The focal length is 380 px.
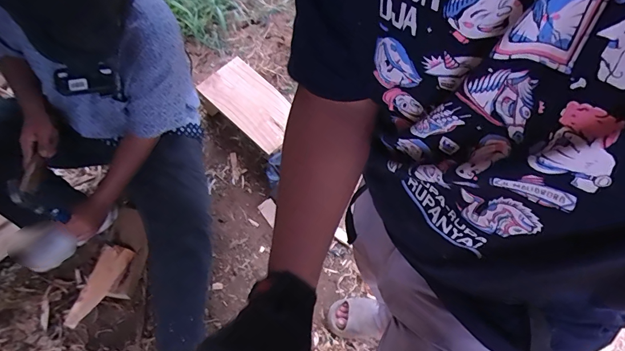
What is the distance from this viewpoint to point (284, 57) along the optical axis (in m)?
1.495

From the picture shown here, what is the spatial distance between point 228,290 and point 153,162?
0.441m

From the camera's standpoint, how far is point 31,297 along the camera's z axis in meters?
1.103

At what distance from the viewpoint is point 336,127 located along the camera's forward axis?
39.9 centimetres

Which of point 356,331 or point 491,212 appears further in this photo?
point 356,331

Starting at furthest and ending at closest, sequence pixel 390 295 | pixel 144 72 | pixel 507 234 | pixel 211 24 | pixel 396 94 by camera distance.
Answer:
pixel 211 24 → pixel 144 72 → pixel 390 295 → pixel 396 94 → pixel 507 234

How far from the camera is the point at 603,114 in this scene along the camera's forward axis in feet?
0.547

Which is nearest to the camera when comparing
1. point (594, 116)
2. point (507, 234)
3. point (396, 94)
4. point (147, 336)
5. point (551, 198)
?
point (594, 116)

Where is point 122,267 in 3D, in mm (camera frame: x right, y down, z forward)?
(-544, 264, 1096)

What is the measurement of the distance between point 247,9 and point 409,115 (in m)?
1.395

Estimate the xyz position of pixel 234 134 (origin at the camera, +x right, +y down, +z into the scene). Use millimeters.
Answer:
(-280, -149, 1372)

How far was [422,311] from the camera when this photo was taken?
50.4cm

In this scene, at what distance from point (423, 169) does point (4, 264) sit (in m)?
1.351

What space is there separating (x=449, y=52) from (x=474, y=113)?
0.131 feet

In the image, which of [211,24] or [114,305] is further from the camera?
[211,24]

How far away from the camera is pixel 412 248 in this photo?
41.2 centimetres

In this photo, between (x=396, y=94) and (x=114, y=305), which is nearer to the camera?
(x=396, y=94)

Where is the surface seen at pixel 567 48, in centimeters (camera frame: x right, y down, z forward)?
(11.5, -5.8, 17.1)

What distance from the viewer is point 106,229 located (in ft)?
3.822

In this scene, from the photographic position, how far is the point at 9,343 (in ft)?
3.392

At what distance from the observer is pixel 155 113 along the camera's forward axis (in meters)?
0.947

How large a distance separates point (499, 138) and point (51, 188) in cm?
114.0

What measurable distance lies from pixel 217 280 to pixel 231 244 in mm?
123
